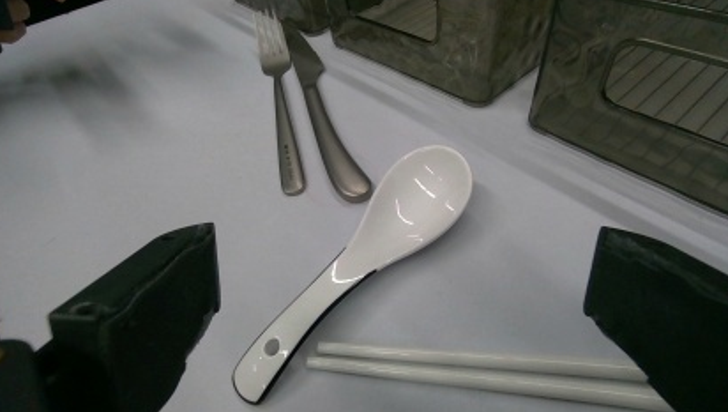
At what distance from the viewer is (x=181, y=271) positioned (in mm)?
68

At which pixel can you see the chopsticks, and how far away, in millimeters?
(481,370), 136 millimeters

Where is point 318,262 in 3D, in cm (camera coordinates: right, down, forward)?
(-2.1, 2.6, 17.6)

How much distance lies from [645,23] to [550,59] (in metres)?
0.042

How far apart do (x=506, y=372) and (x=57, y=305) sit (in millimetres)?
203

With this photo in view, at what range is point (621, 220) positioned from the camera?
0.168 m

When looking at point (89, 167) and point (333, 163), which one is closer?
point (333, 163)

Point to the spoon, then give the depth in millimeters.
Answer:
[377,248], 163 millimeters

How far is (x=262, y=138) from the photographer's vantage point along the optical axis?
0.802 feet

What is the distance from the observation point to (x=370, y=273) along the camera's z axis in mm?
156

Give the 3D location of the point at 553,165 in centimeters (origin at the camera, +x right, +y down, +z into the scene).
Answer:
(9.6, -2.1, 19.4)

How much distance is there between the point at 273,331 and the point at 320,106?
15.6cm

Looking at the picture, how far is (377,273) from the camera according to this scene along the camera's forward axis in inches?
6.64

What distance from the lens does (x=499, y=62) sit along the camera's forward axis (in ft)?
0.713

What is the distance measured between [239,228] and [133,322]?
14.4 cm

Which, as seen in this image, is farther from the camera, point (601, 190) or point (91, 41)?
point (91, 41)

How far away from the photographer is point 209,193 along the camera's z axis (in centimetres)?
21.8

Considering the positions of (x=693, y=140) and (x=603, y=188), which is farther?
(x=603, y=188)

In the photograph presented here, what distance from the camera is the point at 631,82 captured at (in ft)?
0.762
